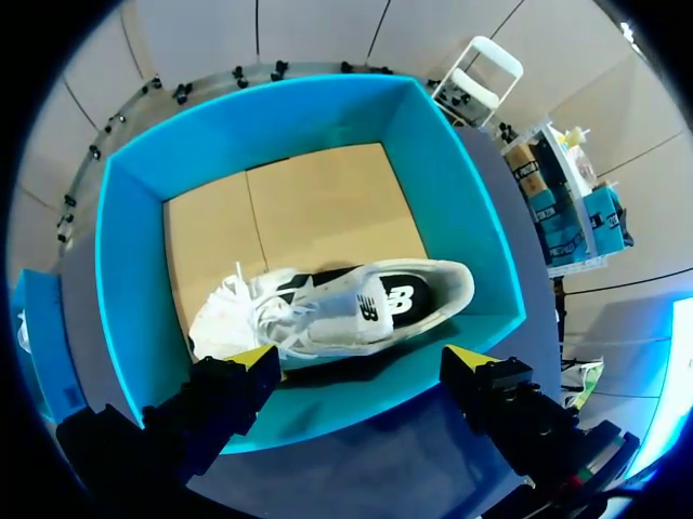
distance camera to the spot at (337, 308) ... 18.1 cm
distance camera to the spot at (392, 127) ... 28.4 cm
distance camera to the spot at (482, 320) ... 22.2 cm
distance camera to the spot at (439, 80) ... 149.6 cm
